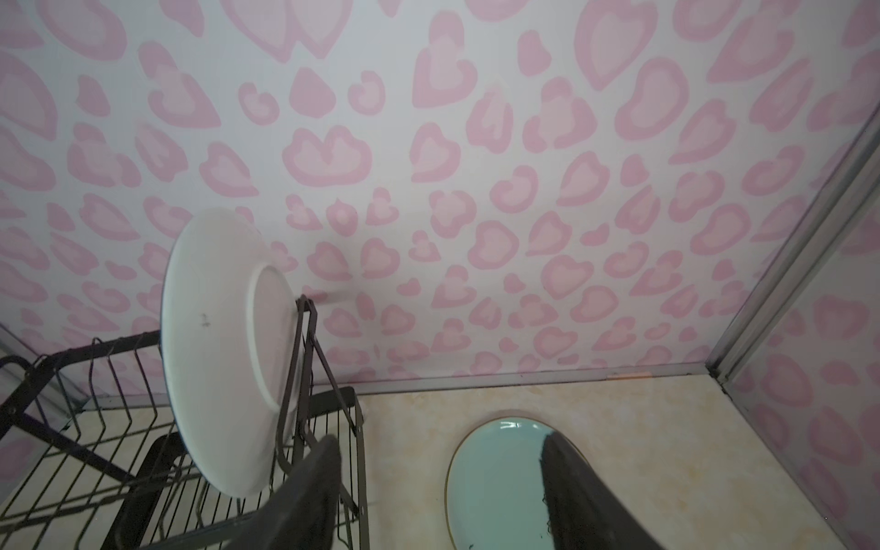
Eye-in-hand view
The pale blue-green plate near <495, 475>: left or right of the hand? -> right
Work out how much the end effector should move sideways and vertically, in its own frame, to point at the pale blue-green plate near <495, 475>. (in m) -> right by 0.080, then down by 0.335
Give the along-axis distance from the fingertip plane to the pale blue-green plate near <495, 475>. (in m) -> 0.206
